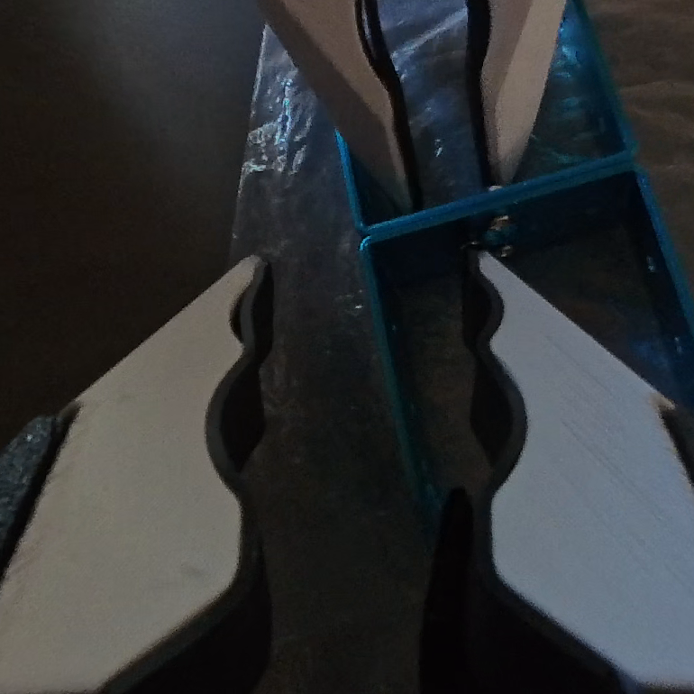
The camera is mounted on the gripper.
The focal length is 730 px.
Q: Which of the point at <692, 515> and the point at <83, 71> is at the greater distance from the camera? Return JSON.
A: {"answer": "point at <83, 71>"}
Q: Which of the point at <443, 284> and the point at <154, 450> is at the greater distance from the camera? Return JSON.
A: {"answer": "point at <443, 284>"}
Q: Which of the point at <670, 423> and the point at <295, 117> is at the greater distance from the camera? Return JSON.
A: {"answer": "point at <295, 117>"}
